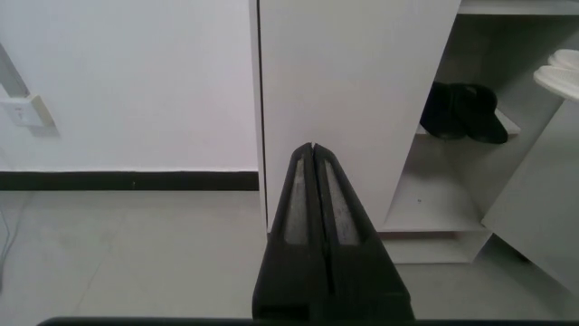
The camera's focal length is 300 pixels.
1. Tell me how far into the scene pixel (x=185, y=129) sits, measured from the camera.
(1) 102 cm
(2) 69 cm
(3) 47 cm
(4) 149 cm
2
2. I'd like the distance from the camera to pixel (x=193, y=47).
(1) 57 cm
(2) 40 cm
1
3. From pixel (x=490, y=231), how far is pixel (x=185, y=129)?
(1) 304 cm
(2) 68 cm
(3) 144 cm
2
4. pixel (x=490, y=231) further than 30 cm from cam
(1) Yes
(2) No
1
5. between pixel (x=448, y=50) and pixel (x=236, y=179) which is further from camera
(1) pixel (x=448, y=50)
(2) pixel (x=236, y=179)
2
